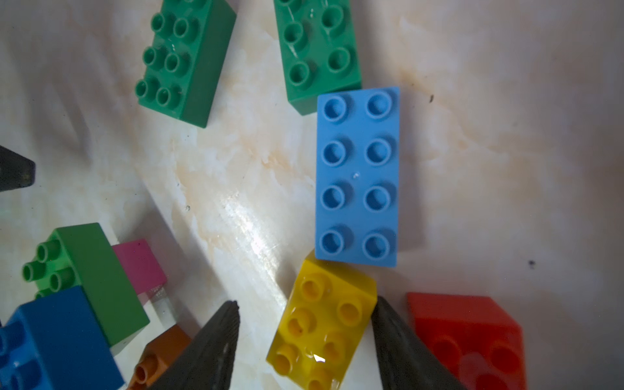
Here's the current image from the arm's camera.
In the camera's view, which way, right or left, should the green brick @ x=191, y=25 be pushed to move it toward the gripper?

Right

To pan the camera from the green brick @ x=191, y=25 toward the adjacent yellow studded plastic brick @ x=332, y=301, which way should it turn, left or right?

Right

